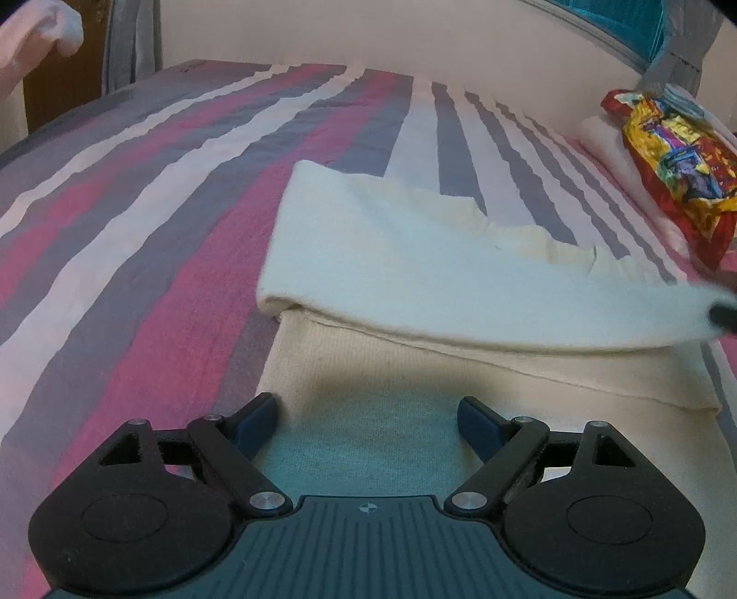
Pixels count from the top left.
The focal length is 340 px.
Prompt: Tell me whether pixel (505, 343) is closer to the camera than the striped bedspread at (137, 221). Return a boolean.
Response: True

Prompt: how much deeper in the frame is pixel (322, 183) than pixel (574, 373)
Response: Around 5 centimetres deeper.

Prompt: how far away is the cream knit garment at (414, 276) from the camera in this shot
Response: About 19 centimetres.

